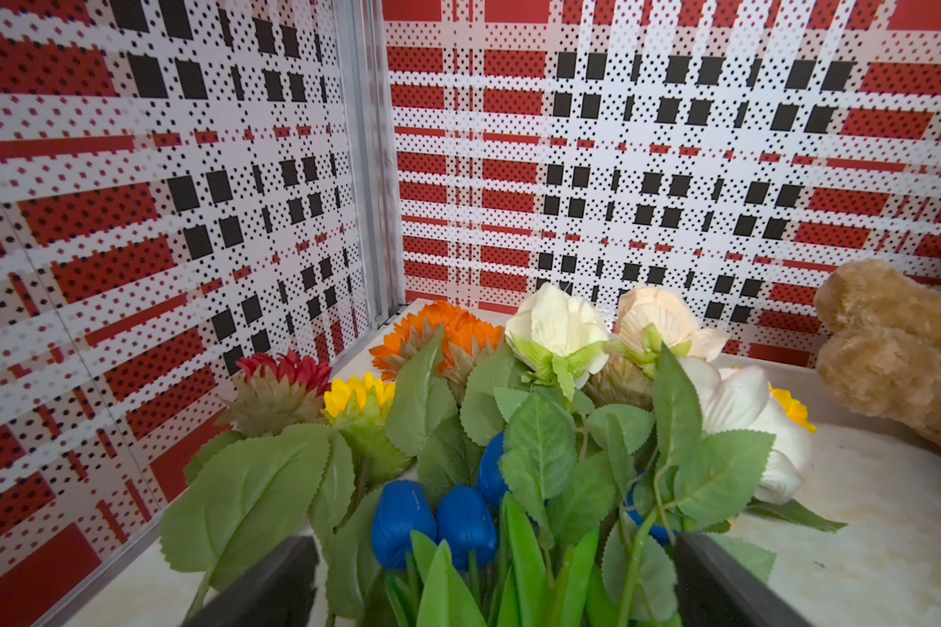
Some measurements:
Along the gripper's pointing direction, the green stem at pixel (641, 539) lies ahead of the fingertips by 7.1 cm.
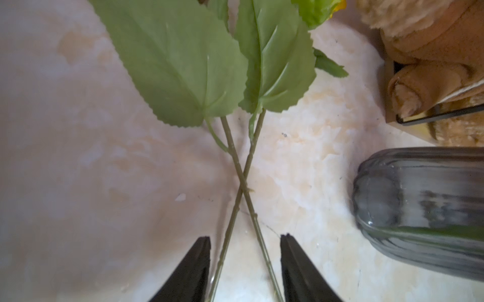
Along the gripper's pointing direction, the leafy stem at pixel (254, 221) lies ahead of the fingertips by 3.1 cm.
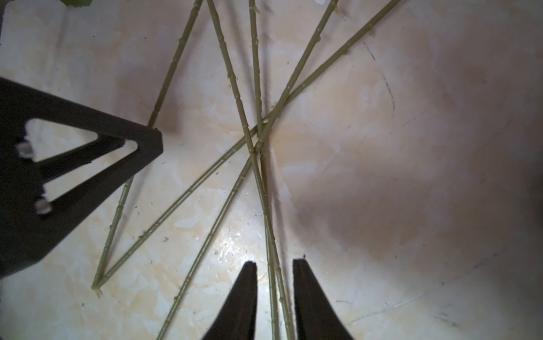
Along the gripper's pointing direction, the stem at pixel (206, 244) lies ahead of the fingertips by 4.1 cm.
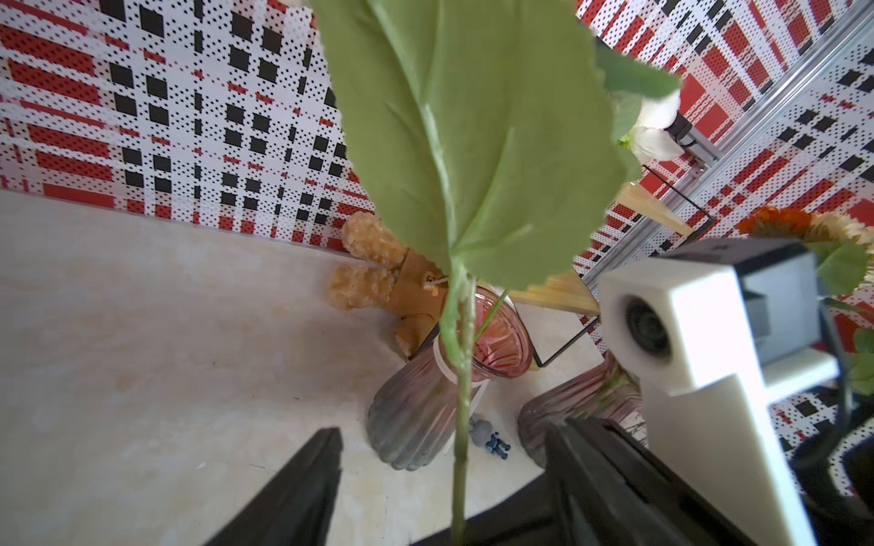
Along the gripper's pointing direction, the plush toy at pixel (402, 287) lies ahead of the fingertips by 34.4 cm.
